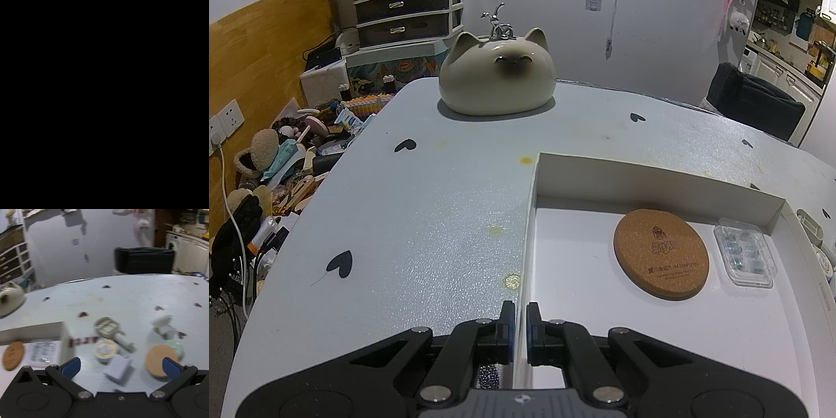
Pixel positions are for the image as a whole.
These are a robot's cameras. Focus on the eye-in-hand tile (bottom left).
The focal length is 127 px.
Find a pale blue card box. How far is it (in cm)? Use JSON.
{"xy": [118, 369], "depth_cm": 22.4}
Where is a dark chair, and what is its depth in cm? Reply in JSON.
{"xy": [144, 260], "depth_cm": 63.3}
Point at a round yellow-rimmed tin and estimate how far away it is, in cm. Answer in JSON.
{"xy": [105, 349], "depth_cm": 26.3}
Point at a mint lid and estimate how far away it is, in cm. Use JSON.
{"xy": [176, 346], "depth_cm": 26.3}
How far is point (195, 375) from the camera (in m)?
0.074
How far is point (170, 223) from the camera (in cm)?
214.2
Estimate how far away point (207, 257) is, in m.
1.365
